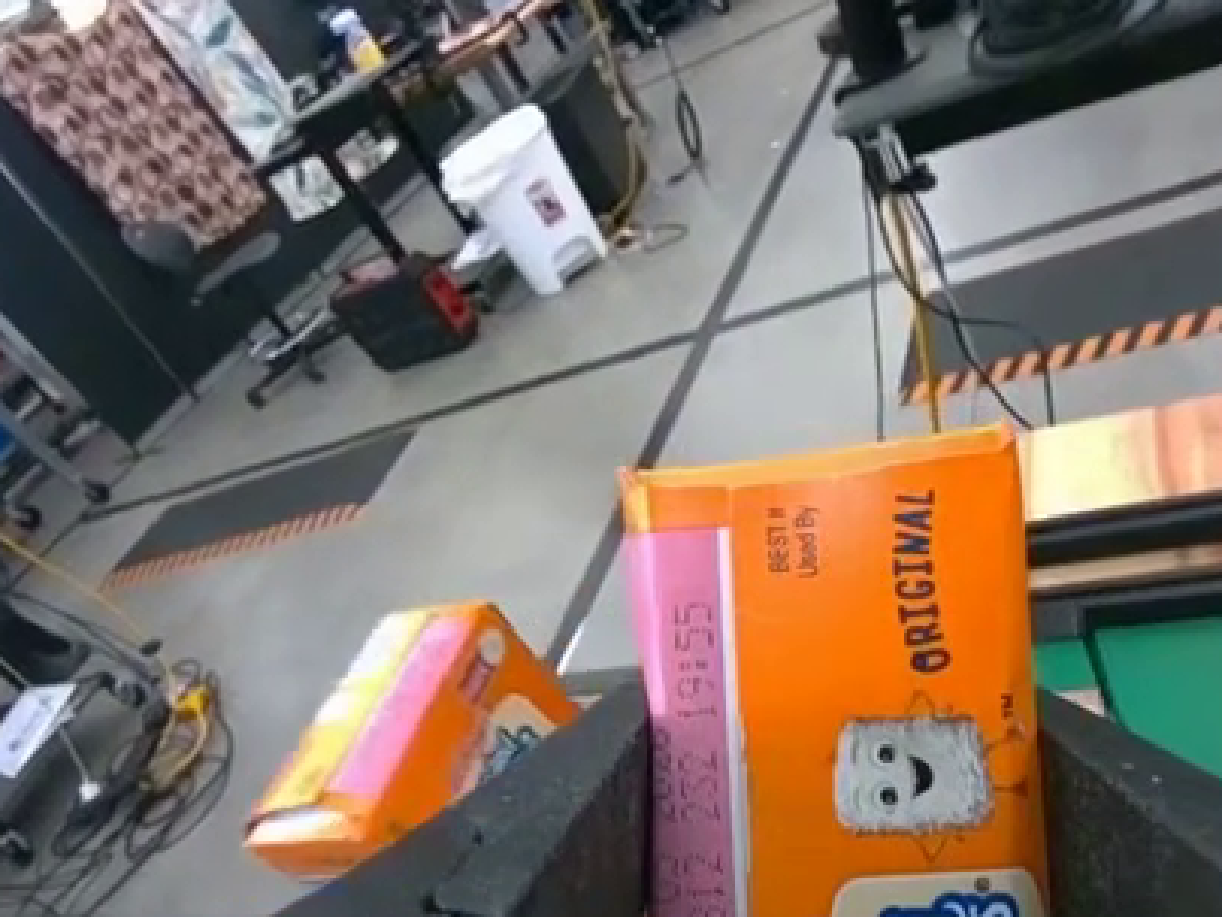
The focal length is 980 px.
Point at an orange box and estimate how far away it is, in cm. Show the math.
Pixel: (449, 700)
Endpoints: (249, 828), (520, 640)
Apparent size = √((520 - 249)² + (828 - 640)²) = 330 px
Actual size ≈ 8.0 cm
Distance from the camera = focal length × actual size / apparent size = 980 × 8.0 / 330 = 23.8 cm
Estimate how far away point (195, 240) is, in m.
4.585
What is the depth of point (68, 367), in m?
4.320
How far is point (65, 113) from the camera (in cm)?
417.8
